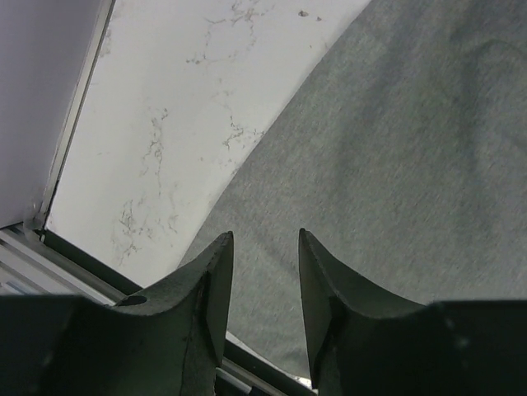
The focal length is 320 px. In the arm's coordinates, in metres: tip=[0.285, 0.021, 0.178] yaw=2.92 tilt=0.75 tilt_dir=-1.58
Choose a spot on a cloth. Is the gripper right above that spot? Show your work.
Cloth: at (394, 156)
Going straight down, the gripper lands at: (300, 193)
Gap right in the picture ≈ 0.083 m
Gap up in the picture ≈ 0.036 m
Picture right, in the arm's axes = (cos(yaw), sin(yaw)) = (cos(2.92), sin(2.92)) = (-0.976, 0.220)
Picture up, in the arm's axes = (-sin(yaw), cos(yaw)) = (-0.220, -0.976)
Move = gap right × picture right + gap up × picture up = 0.083 × (-0.976, 0.220) + 0.036 × (-0.220, -0.976) = (-0.089, -0.017) m
New position = tip + move = (0.285, 0.021) + (-0.089, -0.017) = (0.196, 0.004) m
Length of the move = √((-0.089)² + (-0.017)²) = 0.091 m
Lined up (within 0.02 m)? 0.091 ≥ 0.02, so no
